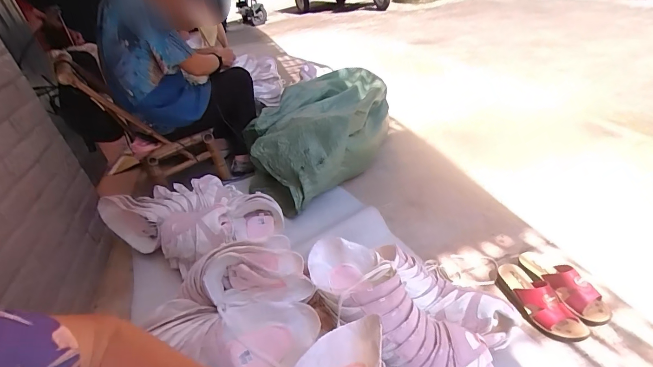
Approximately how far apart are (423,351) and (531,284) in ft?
1.296

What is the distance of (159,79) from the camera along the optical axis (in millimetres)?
1246

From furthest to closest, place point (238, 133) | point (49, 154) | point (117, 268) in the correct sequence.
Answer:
1. point (238, 133)
2. point (117, 268)
3. point (49, 154)

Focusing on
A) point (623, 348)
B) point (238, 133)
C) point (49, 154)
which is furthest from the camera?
point (238, 133)

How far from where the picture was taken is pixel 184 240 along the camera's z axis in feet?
3.371

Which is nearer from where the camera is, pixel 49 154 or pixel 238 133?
pixel 49 154

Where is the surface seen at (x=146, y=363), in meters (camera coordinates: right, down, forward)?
(-0.142, 0.142, 0.287)

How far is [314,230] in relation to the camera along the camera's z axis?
4.035 ft

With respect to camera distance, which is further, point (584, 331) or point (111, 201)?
point (111, 201)

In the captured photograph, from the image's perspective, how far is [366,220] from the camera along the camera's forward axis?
1215 mm

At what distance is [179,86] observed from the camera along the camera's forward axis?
128.1 cm

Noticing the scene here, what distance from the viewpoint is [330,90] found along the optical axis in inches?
60.48

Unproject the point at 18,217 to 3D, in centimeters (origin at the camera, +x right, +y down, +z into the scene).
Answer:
(-73.4, 8.1, 86.7)

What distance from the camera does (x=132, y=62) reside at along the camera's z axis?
3.872ft

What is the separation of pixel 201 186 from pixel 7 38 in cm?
89.9

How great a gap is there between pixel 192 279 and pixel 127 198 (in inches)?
19.80

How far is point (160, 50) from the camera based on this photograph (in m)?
1.229

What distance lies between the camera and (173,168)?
4.769ft

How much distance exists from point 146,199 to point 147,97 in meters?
0.350

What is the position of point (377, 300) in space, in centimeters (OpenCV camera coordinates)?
(9.5, 21.8, 67.8)

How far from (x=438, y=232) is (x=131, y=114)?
3.671 ft

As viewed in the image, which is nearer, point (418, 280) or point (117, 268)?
point (418, 280)

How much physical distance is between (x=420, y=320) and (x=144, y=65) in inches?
44.63
